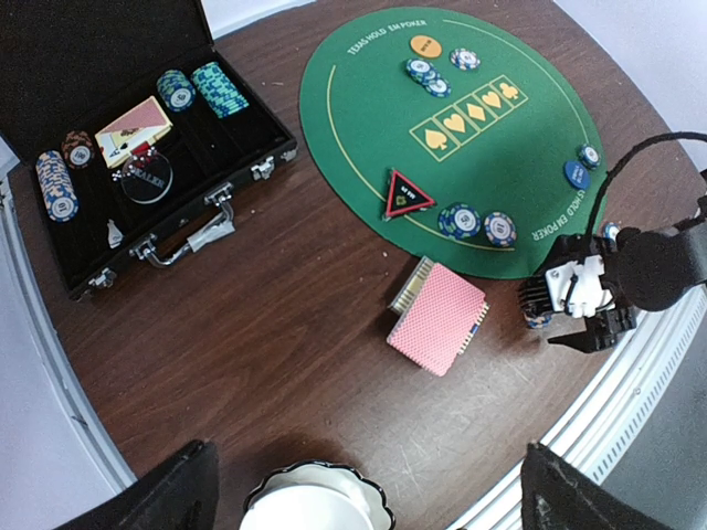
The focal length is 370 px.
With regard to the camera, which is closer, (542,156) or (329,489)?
(329,489)

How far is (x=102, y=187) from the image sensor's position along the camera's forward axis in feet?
1.162

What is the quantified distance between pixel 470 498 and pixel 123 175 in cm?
52.8

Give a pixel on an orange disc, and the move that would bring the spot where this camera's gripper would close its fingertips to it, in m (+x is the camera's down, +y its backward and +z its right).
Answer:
(425,45), offset (-0.408, -0.400, 0.096)

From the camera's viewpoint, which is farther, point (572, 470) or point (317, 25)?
point (317, 25)

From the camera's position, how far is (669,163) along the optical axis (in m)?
0.549

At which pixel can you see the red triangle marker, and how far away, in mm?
(407,194), 412 mm

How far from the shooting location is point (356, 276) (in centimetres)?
39.3

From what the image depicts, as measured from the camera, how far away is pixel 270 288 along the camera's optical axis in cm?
37.6

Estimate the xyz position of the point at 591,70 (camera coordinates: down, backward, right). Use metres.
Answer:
(-0.413, -0.571, 0.459)

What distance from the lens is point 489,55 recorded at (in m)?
0.516

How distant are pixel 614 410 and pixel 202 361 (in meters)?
0.513

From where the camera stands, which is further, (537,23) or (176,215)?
(537,23)

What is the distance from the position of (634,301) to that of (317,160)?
35.3cm

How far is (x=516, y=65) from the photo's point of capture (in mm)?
522

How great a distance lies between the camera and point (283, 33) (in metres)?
0.465

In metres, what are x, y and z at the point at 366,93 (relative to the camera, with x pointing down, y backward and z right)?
(-0.242, -0.453, 0.005)

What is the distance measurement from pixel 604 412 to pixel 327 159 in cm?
48.1

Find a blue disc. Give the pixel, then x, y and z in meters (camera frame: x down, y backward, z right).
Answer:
(576, 173), at (-0.151, -0.475, 0.316)

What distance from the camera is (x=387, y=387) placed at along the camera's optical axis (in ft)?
1.214
